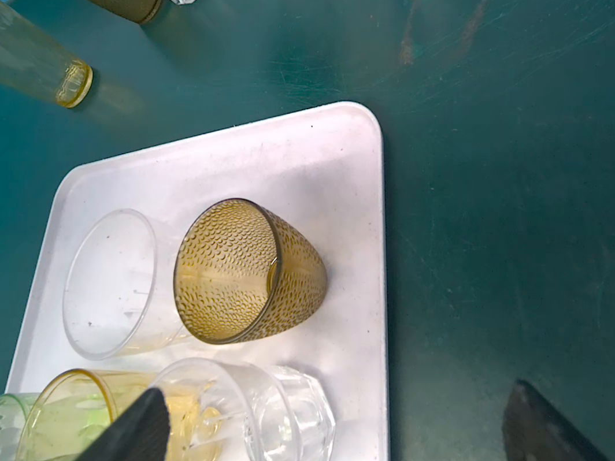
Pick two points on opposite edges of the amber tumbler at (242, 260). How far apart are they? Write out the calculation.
True size ≈ 7.6 cm
Opposite edges: (227, 200), (263, 336)
Apparent size = √((263 - 227)² + (336 - 200)²) = 141 px
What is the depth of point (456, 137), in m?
0.259
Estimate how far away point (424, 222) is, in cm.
25.2
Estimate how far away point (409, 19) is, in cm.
30.3
